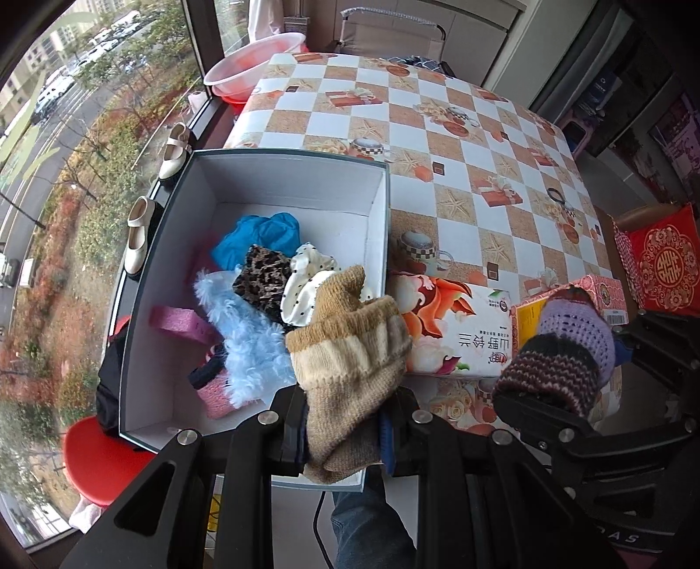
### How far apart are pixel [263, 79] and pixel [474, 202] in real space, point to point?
approximately 47.1 centimeters

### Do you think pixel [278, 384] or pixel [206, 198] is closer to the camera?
pixel [278, 384]

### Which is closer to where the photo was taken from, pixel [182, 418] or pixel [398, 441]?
pixel [398, 441]

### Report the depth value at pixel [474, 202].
approximately 34.9 centimeters

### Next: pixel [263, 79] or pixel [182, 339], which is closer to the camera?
pixel [182, 339]

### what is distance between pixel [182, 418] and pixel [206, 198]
approximately 25.3 centimeters

